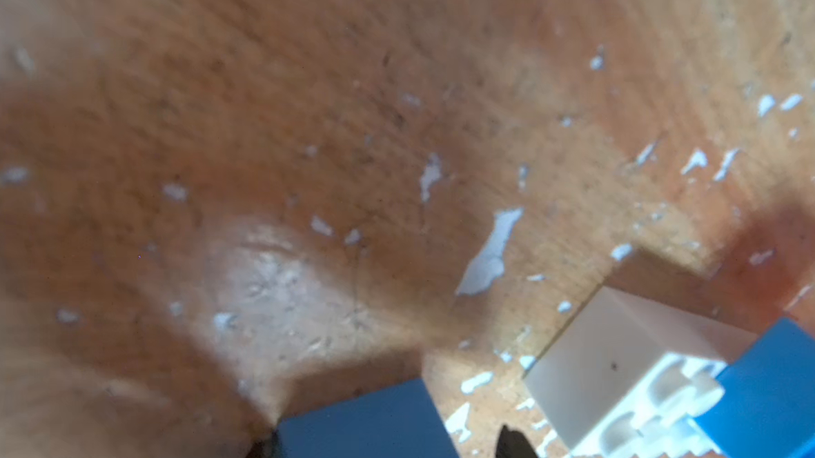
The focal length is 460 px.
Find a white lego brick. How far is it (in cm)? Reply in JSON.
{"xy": [618, 385], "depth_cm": 10.2}
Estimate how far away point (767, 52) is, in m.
0.085
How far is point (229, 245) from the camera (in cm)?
6.4
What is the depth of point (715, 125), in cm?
9.1
